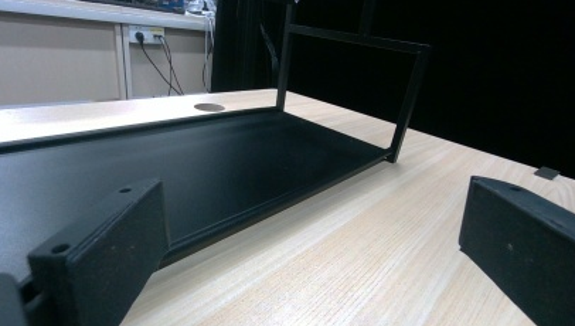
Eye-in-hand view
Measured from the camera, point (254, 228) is 0.229 metres away.
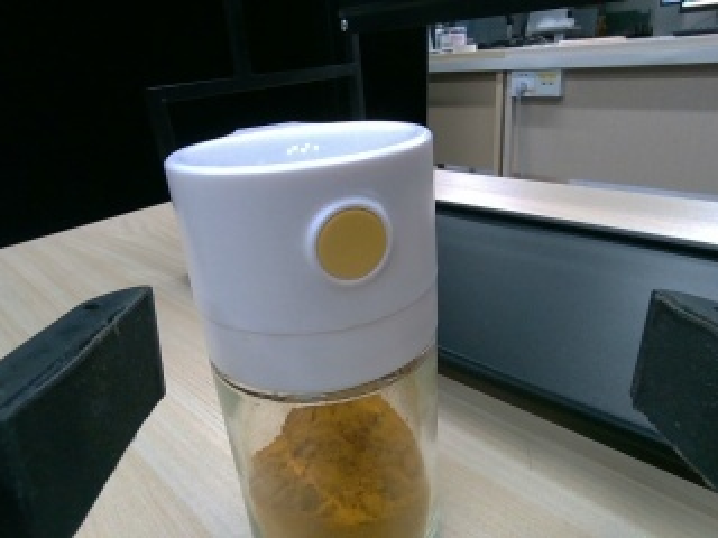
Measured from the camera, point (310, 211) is 0.088 metres away.
